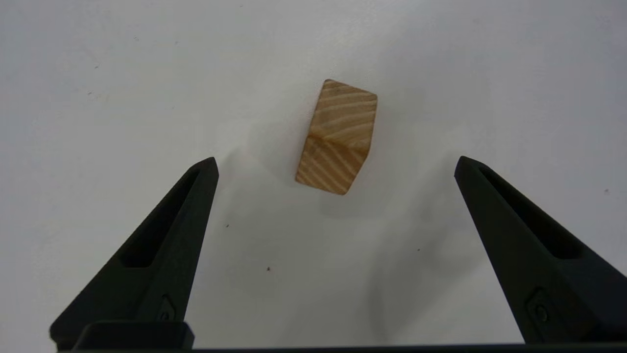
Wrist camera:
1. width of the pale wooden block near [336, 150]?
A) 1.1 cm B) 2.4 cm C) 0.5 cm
B)
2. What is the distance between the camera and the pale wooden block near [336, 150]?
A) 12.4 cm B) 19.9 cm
A)
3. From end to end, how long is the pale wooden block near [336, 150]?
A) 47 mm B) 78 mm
A)
